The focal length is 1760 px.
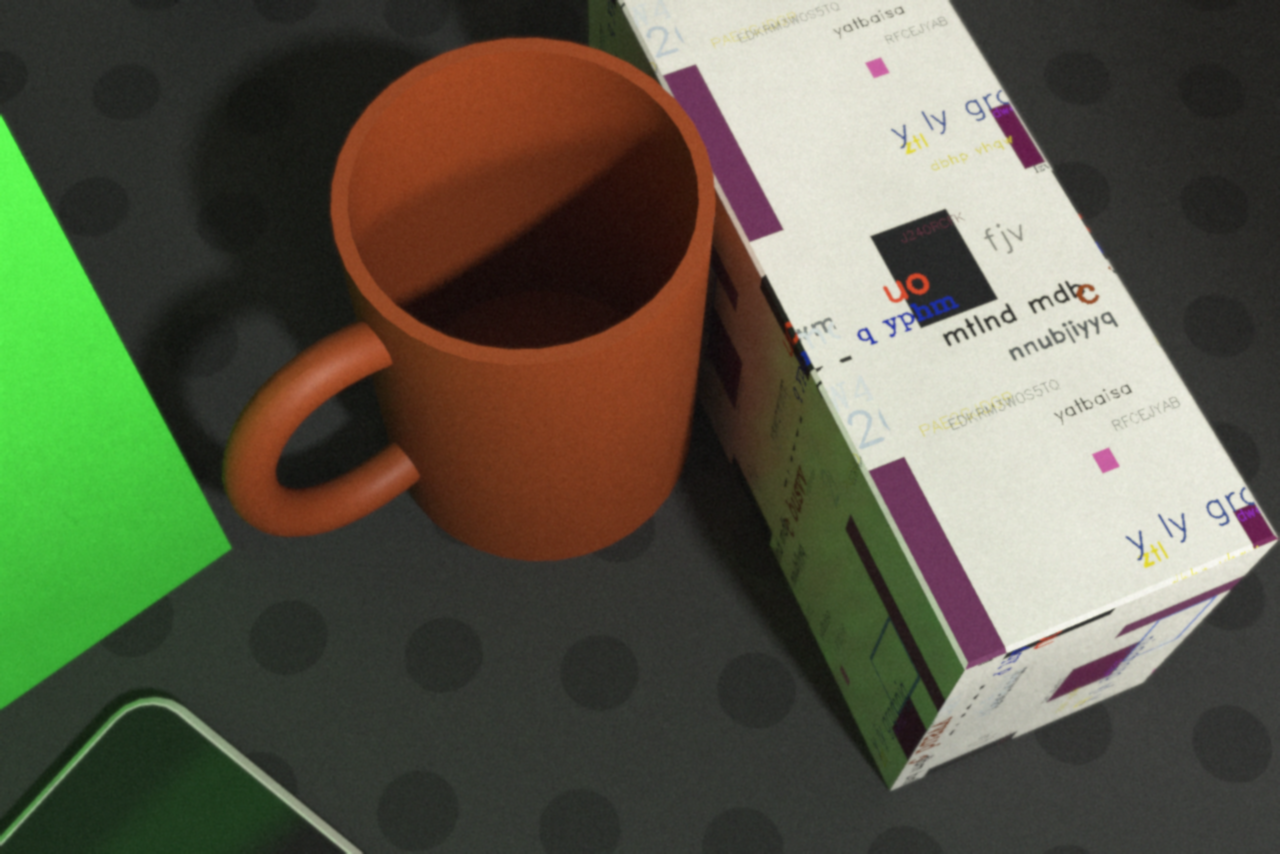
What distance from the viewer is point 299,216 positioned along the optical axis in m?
0.427

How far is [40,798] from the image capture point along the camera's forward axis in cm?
35.9

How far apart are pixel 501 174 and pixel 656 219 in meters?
0.034

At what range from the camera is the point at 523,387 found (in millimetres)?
312

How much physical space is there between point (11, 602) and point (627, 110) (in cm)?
15.3

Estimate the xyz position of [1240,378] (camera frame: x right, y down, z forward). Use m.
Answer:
(0.141, -0.011, 0.413)

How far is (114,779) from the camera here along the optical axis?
360mm

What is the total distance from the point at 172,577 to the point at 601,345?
0.427ft

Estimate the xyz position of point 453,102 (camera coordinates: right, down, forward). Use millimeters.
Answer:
(-36, -63, 341)

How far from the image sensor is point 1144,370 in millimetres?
316

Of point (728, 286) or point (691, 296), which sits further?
point (728, 286)

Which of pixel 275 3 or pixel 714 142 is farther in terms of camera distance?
pixel 275 3

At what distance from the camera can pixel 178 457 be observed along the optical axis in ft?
1.131

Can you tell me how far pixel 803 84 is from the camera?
341 millimetres

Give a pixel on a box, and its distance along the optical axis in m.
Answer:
[934,376], 0.315 m

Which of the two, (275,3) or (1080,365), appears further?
(275,3)

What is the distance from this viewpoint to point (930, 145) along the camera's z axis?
0.335 metres

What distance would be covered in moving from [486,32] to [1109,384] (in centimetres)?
20.6
